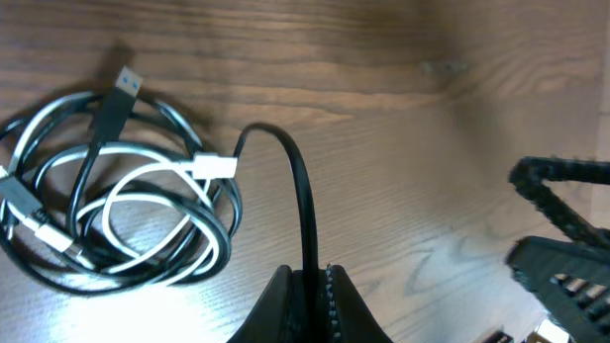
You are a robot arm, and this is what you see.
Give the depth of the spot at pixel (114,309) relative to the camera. Along the camera's viewing axis, the spot at pixel (114,309) is 21.9cm out.
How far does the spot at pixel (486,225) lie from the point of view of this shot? The camera is separated from the spot at pixel (486,225) by 45.9cm.
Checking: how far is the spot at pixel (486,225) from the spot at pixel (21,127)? The spot at pixel (486,225) and the spot at pixel (21,127) are 51.6cm apart.
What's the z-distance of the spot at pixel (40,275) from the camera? Measured from the camera, the spot at pixel (40,275) is 19.4cm away.
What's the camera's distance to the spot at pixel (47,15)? In this image, the depth of the spot at pixel (47,15) is roughly 18.1cm.
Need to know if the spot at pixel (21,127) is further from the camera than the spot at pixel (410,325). no
